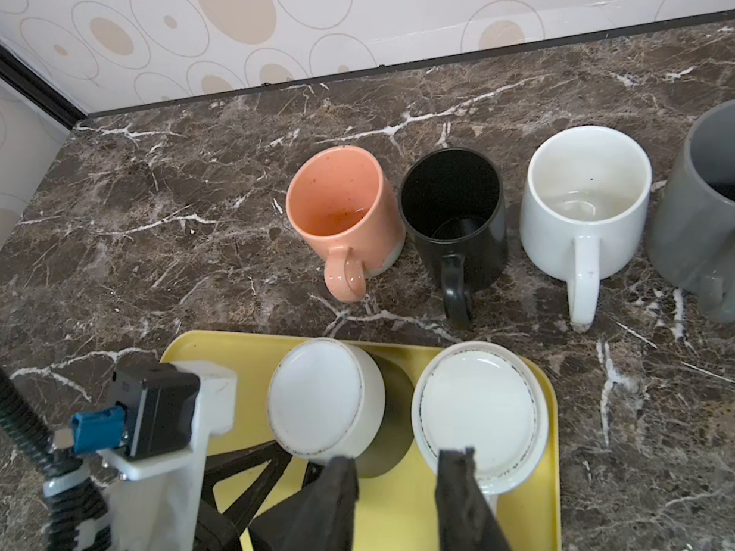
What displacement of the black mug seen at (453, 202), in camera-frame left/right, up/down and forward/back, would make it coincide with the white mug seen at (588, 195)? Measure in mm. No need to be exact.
right by 119mm, up by 6mm, back by 10mm
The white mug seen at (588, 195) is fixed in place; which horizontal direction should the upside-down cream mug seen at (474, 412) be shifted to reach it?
right
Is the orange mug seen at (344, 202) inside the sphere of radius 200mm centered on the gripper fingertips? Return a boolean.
false
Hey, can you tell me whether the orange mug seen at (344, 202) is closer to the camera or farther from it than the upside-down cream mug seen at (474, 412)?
farther
